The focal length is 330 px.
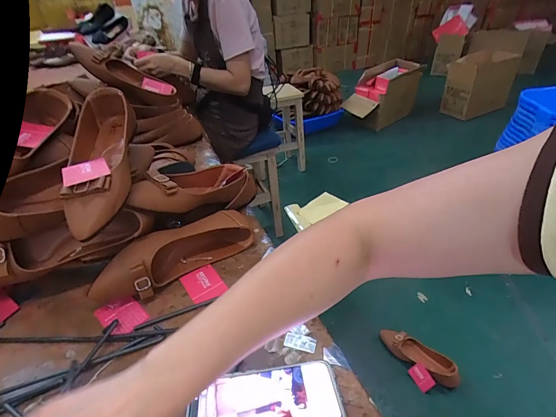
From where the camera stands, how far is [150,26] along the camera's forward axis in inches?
95.35

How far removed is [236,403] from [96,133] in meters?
0.439

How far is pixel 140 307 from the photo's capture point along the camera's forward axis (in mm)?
500

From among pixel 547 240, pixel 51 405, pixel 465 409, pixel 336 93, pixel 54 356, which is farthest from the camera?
pixel 336 93

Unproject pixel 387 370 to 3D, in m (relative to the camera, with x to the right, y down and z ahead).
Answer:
(0.373, 0.551, 1.126)

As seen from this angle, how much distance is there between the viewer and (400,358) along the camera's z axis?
3.760 ft

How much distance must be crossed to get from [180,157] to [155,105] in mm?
227

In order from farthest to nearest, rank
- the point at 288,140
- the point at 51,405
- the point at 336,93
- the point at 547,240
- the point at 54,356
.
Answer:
the point at 336,93, the point at 288,140, the point at 54,356, the point at 51,405, the point at 547,240

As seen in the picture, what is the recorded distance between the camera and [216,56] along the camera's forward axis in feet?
3.344

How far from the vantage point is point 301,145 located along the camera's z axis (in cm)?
207.0

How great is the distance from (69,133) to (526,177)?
2.042 feet

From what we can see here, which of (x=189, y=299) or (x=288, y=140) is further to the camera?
(x=288, y=140)

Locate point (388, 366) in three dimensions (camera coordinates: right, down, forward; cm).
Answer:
(38.0, 54.5, 113.5)

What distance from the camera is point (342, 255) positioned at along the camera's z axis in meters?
0.289

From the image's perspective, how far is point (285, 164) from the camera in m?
2.270

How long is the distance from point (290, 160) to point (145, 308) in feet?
6.141

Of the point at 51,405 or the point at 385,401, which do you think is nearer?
the point at 51,405

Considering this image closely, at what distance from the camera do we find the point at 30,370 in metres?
0.433

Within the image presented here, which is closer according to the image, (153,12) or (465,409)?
(465,409)

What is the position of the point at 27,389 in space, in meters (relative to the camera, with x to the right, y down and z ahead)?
(-0.302, 0.218, 0.398)

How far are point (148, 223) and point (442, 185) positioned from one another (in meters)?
0.409

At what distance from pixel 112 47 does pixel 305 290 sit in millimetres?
1880

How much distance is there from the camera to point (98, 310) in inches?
19.51
